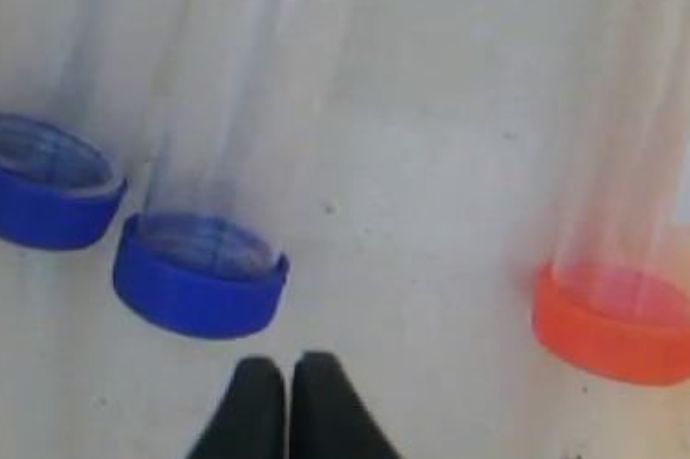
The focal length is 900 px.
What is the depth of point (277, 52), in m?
0.184
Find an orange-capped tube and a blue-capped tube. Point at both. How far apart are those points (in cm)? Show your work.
Orange-capped tube: at (625, 320), depth: about 17.8 cm
Blue-capped tube: at (200, 273), depth: about 16.8 cm
Offset across the image: about 8.3 cm
Depth offset = 17.8 - 16.8 = 1.0 cm
Straight-line distance = sqrt(offset across the image^2 + depth offset^2) = sqrt(8.3^2 + 1.0^2) = 8.4 cm
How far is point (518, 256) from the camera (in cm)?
19.9
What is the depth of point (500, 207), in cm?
19.5
